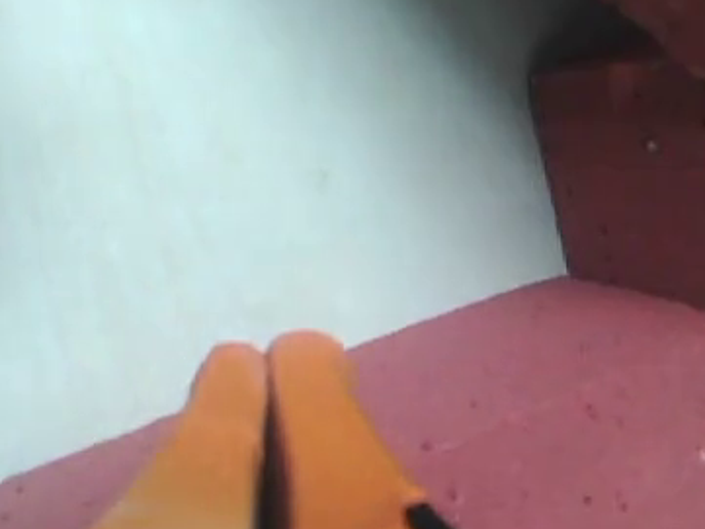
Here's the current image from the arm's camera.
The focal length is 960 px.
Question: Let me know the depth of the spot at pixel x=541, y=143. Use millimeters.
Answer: 184 millimeters.

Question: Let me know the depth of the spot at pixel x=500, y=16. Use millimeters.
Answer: 176 millimeters.

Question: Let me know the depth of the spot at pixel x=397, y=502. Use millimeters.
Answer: 85 millimeters.

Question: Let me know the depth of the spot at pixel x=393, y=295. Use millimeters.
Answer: 174 millimeters.

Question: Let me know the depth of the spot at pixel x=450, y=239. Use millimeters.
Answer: 177 millimeters.

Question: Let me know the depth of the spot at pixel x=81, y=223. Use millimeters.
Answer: 152 millimeters.

